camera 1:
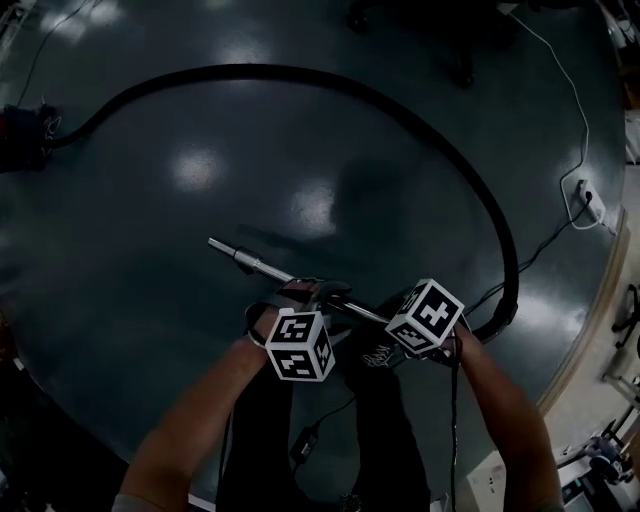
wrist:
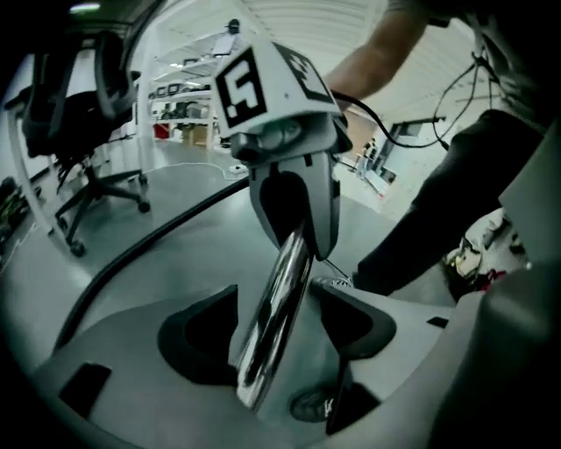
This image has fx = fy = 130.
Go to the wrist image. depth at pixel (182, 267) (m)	0.379
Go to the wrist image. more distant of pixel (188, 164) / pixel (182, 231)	pixel (188, 164)
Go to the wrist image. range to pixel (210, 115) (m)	1.286
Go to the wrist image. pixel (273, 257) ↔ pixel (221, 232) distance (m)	0.244
